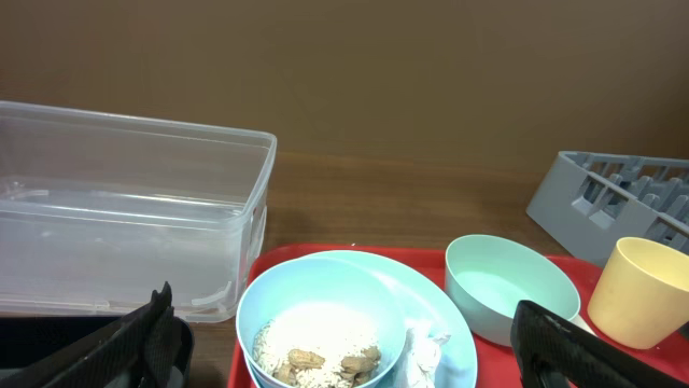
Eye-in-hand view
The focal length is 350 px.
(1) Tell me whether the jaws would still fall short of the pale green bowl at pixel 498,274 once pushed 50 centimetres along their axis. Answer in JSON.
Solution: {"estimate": false}
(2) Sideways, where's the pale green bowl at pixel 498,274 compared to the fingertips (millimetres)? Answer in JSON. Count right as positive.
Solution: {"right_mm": 166}
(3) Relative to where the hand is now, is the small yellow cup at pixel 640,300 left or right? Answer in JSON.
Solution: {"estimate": "right"}
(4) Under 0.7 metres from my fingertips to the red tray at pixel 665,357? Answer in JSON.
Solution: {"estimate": true}
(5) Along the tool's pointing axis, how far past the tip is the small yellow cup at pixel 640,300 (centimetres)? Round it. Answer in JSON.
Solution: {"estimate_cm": 16}
